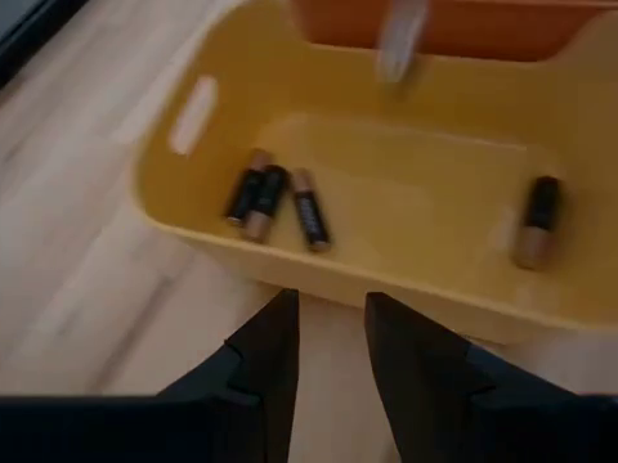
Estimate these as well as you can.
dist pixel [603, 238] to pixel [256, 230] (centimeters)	16.7
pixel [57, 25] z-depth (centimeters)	36.7
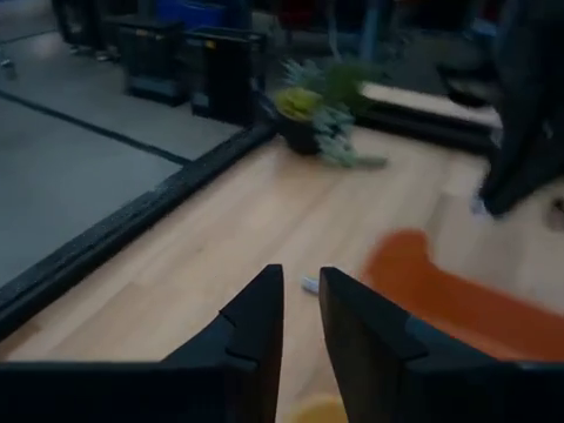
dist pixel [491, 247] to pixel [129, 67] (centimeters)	295.6
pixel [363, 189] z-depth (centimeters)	47.0
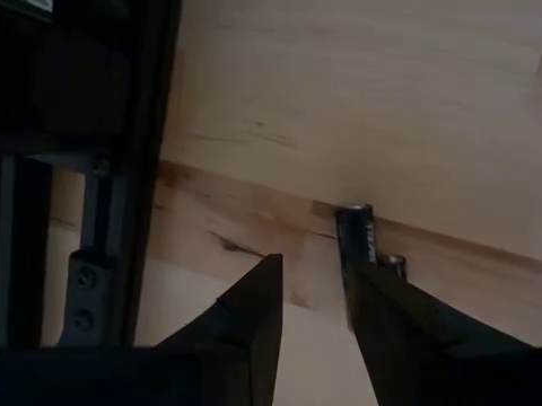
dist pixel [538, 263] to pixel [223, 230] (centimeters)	12.4
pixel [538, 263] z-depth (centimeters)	13.2
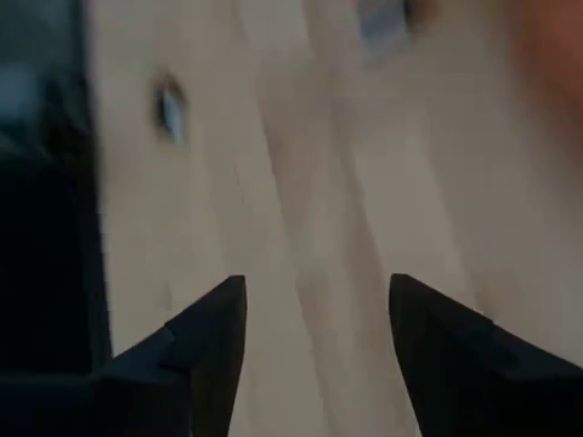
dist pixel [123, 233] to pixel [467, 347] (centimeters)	27.8
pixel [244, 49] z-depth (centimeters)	28.6
